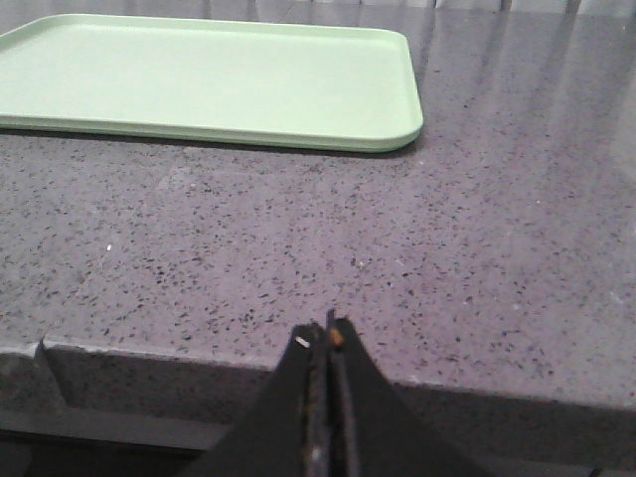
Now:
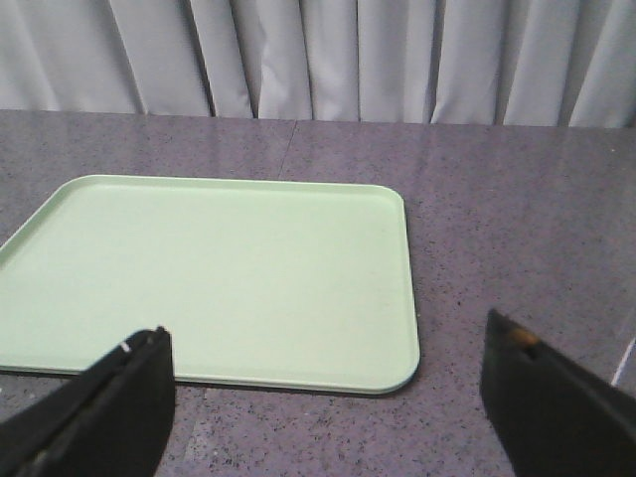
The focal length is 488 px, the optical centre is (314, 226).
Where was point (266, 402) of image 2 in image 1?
[253, 157]
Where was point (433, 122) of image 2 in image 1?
[438, 7]
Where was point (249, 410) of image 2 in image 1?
[233, 161]
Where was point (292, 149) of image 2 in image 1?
[289, 16]
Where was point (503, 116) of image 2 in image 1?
[509, 6]
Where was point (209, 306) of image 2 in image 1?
[192, 97]
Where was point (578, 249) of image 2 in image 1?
[592, 79]
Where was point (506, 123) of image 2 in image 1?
[513, 10]
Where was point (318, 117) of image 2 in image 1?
[317, 1]
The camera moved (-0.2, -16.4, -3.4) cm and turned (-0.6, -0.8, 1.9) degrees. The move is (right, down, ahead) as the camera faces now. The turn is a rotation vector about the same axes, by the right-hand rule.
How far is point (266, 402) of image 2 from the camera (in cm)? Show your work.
Same point in image 1: (253, 157)
Lens distortion: small
Corrected for the turn = (253, 157) rotated by (0.6, 0.8, -1.9) degrees = (257, 154)
Disparity in y = 154 - 402 = -248 px
Pixels from centre = 154 - 226 = -72 px
Depth = (focal length × move down - pixels from centre × move ahead) / disparity = (488 × (-16.4) - (-72) × (-3.4)) / (-248) = (-8003.2 - 244.8) / (-248) = -8248 / (-248) = 33.3 cm
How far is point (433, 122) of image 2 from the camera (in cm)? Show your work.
Same point in image 1: (438, 7)
Lens distortion: small
Corrected for the turn = (438, 7) rotated by (0.6, 0.8, -1.9) degrees = (438, -4)
Disparity in y = -4 - 122 = -126 px
Pixels from centre = -4 - 226 = -230 px
Depth = (focal length × move down - pixels from centre × move ahead) / disparity = (488 × (-16.4) - (-230) × (-3.4)) / (-126) = (-8003.2 - 782) / (-126) = -8785.2 / (-126) = 69.7 cm
